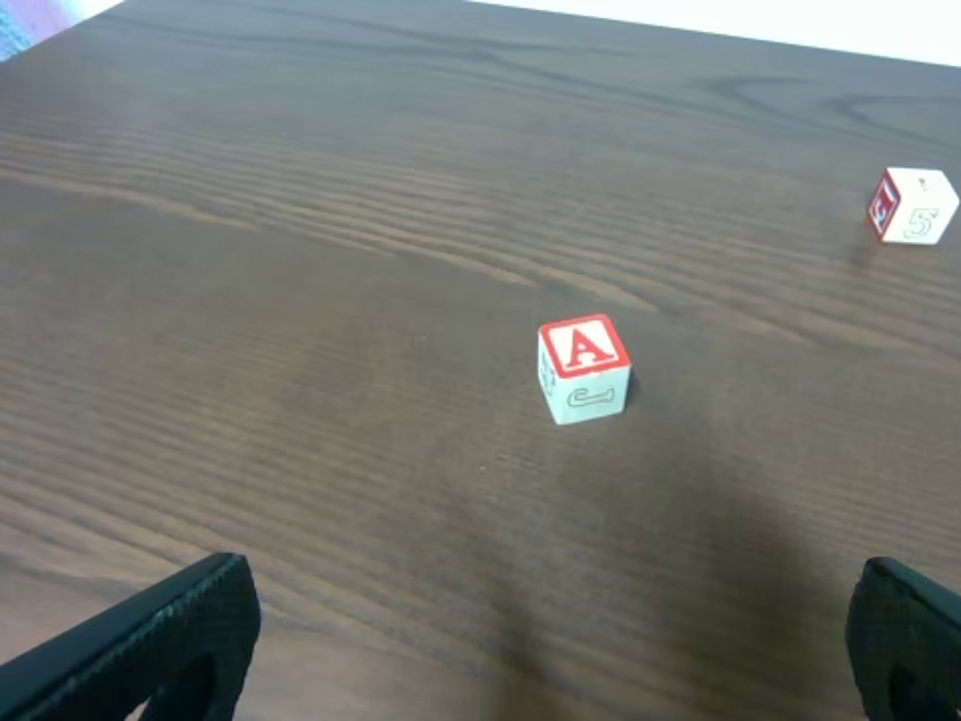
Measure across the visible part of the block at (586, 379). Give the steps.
Physical span: about 4.1 cm
Endpoints: (575, 318), (593, 417)
Span in pixels = sqrt((593 - 575)^2 + (417 - 318)^2) = 101 px
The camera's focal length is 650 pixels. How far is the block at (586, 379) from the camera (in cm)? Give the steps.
Depth = focal length * physical span / span in pixels = 650 * 4.1 / 101 = 26.4 cm
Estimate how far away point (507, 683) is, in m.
0.201
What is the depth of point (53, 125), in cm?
41.8
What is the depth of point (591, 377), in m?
0.250
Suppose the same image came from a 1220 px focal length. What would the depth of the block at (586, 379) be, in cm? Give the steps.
Depth = focal length * physical span / span in pixels = 1220 * 4.1 / 101 = 49.5 cm
